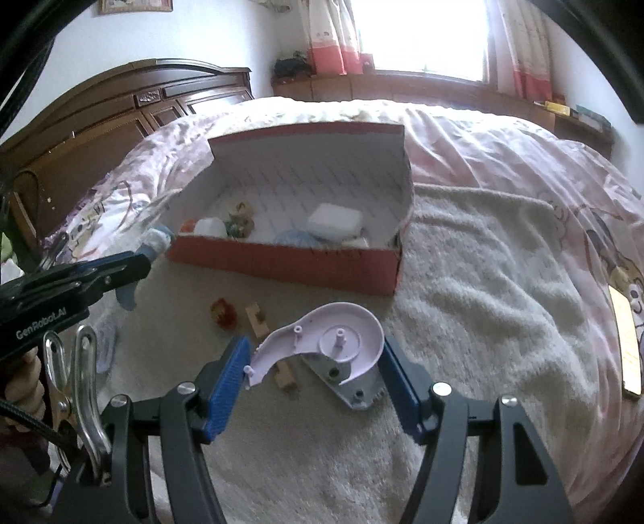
Prompt: Find the real distance, not the image one, between the point at (x=468, y=215) and the point at (x=404, y=92). Roughly is fine.
Response: 220 centimeters

Prompt: Is distance camera to the point at (x=404, y=92) smaller than 91 centimeters? Answer yes or no.
Response: no

Prompt: Tell me: the point at (x=468, y=215) or the point at (x=482, y=369), which is nearer the camera?
Response: the point at (x=482, y=369)

Prompt: Which one is farther, camera-wise: the point at (x=248, y=429) or the point at (x=459, y=120)?
Response: the point at (x=459, y=120)

Prompt: distance the point at (x=273, y=65) and the point at (x=459, y=120)
Roughly is fine.
Response: 238 centimeters

